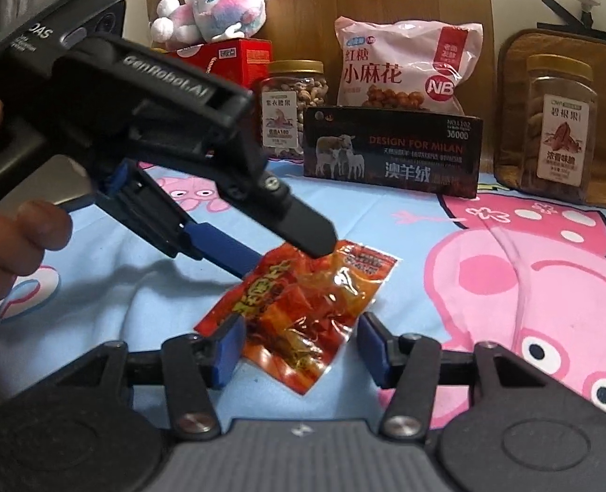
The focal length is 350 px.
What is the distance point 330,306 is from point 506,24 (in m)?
0.553

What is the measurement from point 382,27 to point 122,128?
0.500m

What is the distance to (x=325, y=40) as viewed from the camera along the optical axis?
55.0 cm

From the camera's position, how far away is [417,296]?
0.187 m

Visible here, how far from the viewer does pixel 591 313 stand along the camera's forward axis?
6.01 inches

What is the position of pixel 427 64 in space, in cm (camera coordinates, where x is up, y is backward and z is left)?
(26.9, -44.8, -18.7)

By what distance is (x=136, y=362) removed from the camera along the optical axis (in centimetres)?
8.2

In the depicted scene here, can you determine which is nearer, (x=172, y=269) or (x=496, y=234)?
(x=172, y=269)

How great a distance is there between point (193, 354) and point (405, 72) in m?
0.495

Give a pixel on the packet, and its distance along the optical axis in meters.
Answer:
(308, 295), 0.146 meters

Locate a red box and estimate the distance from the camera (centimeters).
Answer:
(233, 60), 49.9 centimeters

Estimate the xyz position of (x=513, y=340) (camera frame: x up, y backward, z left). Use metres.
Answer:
(-0.047, -0.148, -0.105)

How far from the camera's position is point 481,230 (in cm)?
25.7

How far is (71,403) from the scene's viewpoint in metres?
0.054

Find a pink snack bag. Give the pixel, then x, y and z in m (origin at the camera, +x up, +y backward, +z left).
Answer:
[407,65], at (0.266, -0.453, -0.156)

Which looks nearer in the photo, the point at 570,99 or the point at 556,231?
the point at 556,231

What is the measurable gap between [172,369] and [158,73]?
0.296 ft

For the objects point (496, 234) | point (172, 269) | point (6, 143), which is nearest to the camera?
point (6, 143)

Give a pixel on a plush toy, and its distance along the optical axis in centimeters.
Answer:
[214,8], 48.4 centimeters

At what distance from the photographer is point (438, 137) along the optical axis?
1.090 feet

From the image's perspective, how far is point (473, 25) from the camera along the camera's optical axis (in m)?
0.423

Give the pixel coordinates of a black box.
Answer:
[393,149]
